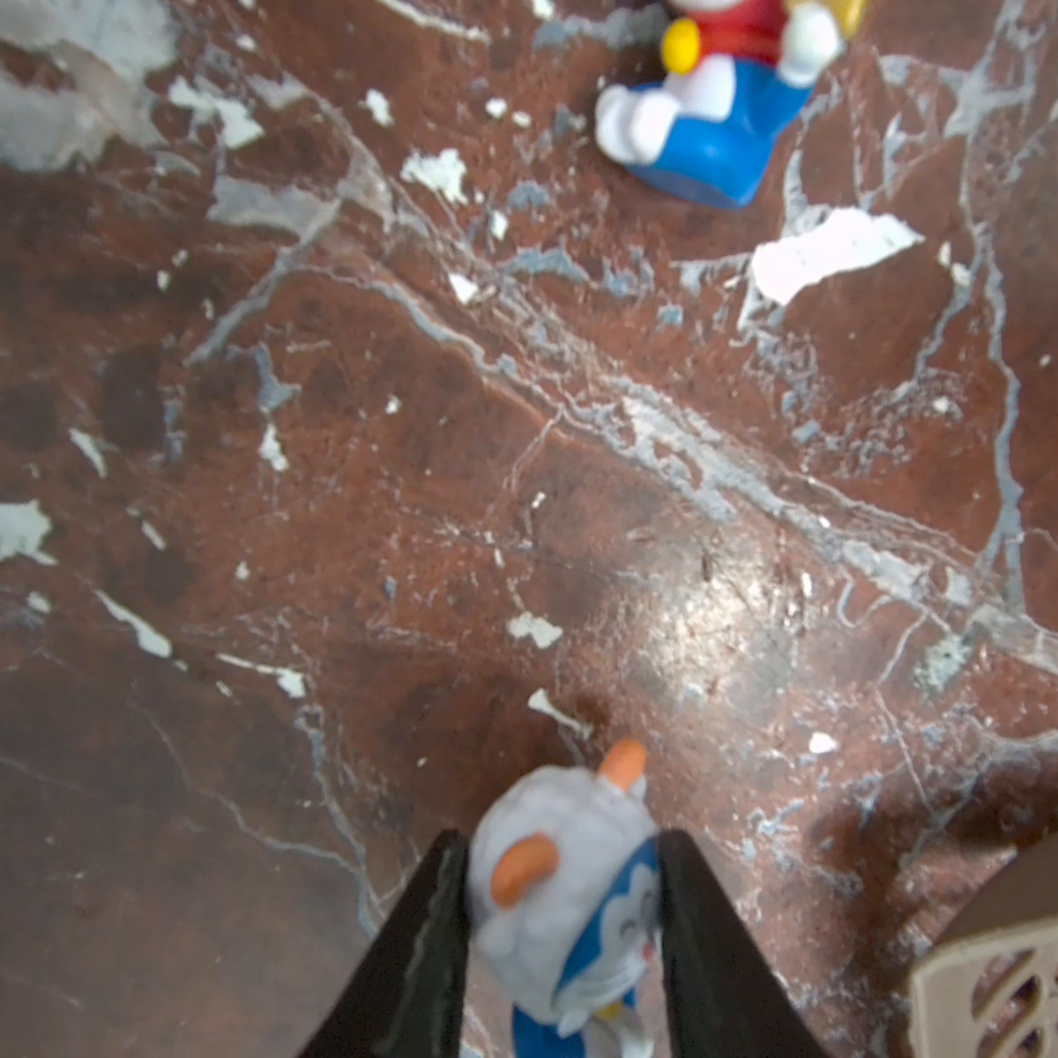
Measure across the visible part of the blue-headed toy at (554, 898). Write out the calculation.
Real size ≈ 2.6 cm
Opposite edges: (467, 898), (659, 898)
Size in pixels = 659 − 467 = 192 px
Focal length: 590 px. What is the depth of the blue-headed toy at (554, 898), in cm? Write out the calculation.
Depth = focal length × real size ÷ size in pixels = 590 × 2.6 ÷ 192 = 8.0 cm
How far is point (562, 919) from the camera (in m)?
0.076
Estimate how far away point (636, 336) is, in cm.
9.4
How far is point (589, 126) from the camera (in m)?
0.089
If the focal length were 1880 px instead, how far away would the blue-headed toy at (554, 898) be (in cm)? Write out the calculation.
Depth = focal length × real size ÷ size in pixels = 1880 × 2.6 ÷ 192 = 25.5 cm
